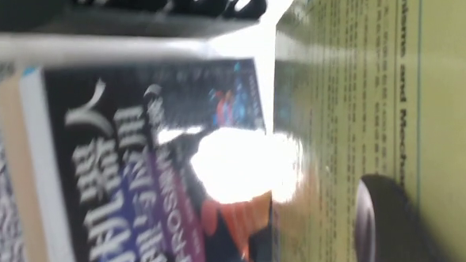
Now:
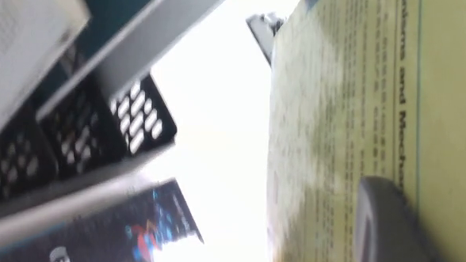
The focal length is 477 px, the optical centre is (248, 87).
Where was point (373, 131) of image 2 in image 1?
moved
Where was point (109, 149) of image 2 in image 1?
[205, 3]
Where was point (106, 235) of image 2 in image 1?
[194, 89]
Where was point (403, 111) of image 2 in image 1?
moved
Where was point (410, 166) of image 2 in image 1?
moved
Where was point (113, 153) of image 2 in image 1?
[208, 9]
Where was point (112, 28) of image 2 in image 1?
out of view
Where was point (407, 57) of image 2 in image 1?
moved
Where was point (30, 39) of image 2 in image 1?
out of view
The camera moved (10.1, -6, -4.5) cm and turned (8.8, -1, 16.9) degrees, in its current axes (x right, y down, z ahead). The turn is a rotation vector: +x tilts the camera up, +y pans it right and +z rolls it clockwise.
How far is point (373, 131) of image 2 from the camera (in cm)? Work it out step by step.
Match in image 1: it moved, so can't triangulate
Depth by eye ≈ 11.8 cm
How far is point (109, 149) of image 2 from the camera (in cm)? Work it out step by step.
Match in image 1: (205, 3)
Lens distortion: small
With the camera's turn undone = (205, 3) rotated by (-8.8, 1, -16.9) degrees = (202, 91)
Shift in x = 202 - 109 = 93 px
Pixels from centre = 202 - 248 = -46 px
Depth = (focal length · move right - pixels from centre · move ahead) / shift = (477 · 10.1 - (-46) · (-4.5)) / 93 = (4817.7 - 207) / 93 = 4610.7 / 93 = 49.6 cm
